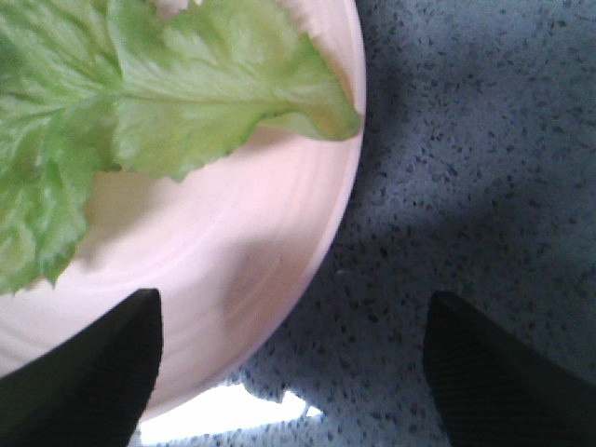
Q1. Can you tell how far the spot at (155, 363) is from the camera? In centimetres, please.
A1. around 11.3 centimetres

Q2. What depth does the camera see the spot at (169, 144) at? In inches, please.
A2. around 5.8 inches

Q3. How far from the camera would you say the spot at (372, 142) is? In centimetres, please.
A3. around 15.7 centimetres

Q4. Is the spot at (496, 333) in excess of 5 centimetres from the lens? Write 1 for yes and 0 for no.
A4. 1

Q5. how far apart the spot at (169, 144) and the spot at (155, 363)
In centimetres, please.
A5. around 6.7 centimetres

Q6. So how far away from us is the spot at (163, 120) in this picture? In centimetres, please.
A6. around 14.9 centimetres

